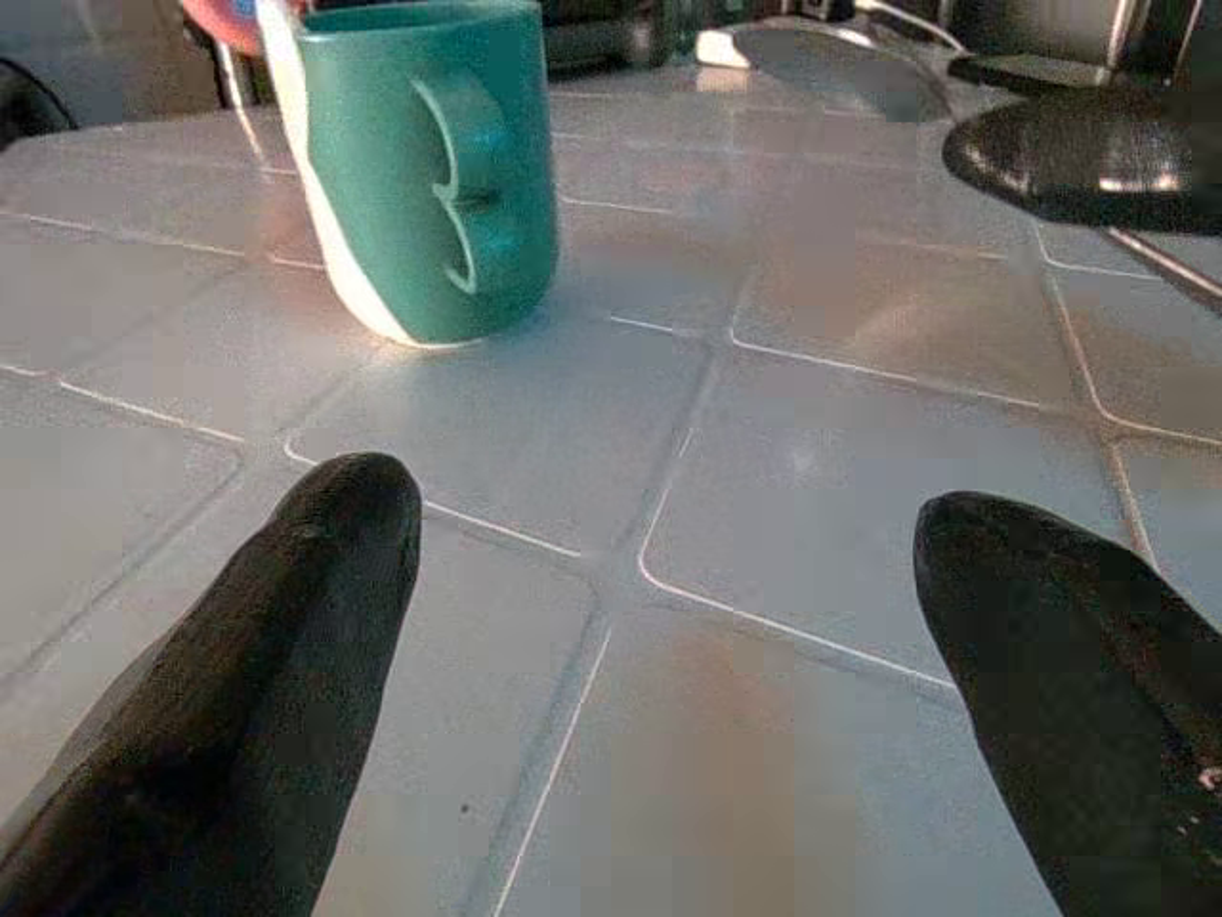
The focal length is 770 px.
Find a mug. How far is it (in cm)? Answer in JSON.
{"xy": [413, 104], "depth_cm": 19.2}
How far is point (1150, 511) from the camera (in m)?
0.173
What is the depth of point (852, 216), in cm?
33.3
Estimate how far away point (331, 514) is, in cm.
7.9
